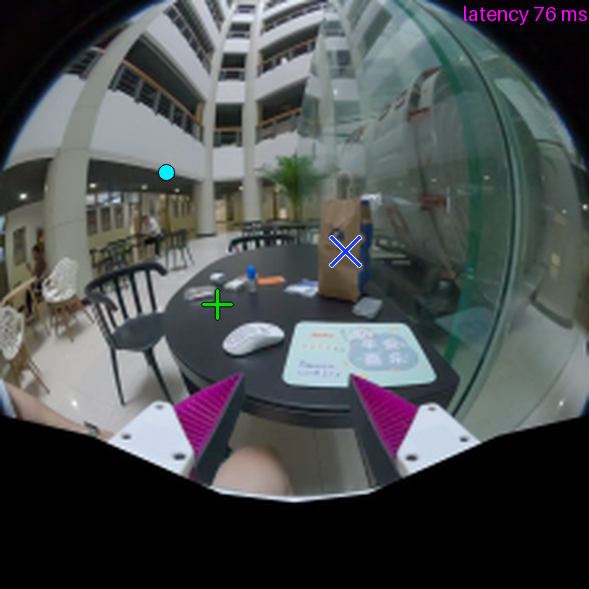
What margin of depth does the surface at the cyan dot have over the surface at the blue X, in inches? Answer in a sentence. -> The surface at the cyan dot sits deeper in the scene than the surface at the blue X, by 166.1 inches.
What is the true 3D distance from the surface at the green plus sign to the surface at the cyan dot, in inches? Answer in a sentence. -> The direct distance between the surface at the green plus sign and the surface at the cyan dot works out to 244.3 inches.
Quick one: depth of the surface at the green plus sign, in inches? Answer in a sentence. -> The camera sees the surface at the green plus sign at a depth of 26.0 inches.
